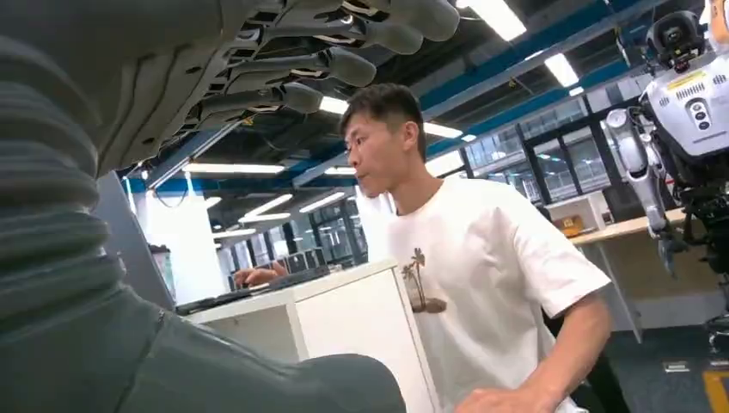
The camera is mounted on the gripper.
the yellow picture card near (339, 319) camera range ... No yellow picture card visible
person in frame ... Yes
